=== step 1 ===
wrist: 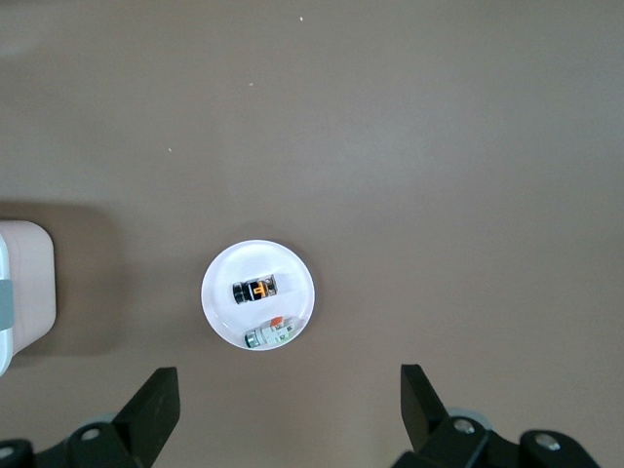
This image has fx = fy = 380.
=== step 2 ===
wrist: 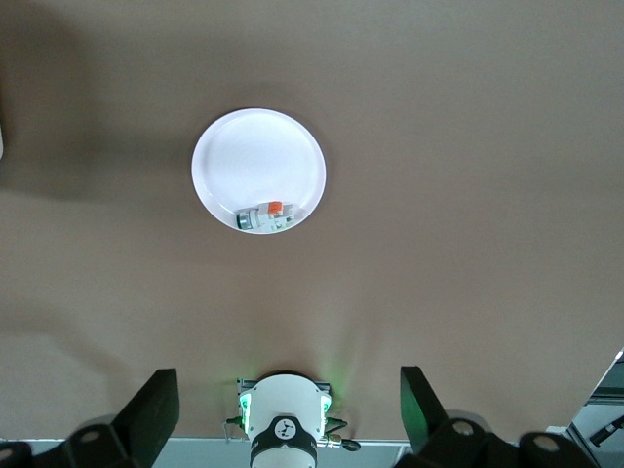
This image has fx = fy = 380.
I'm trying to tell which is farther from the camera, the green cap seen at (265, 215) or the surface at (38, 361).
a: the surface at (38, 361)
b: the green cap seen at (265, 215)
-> a: the surface at (38, 361)
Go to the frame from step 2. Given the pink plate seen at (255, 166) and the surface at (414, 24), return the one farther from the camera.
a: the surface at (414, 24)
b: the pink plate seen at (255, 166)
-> b: the pink plate seen at (255, 166)
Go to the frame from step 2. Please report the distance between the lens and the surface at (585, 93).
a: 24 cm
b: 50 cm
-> b: 50 cm
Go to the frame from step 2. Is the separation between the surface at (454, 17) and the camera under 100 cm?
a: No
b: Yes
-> b: Yes
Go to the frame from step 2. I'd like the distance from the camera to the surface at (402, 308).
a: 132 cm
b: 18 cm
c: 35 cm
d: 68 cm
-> d: 68 cm
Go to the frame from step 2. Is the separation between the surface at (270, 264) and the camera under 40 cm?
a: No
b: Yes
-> a: No
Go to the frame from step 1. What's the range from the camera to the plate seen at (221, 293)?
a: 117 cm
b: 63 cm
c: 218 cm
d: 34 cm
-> b: 63 cm
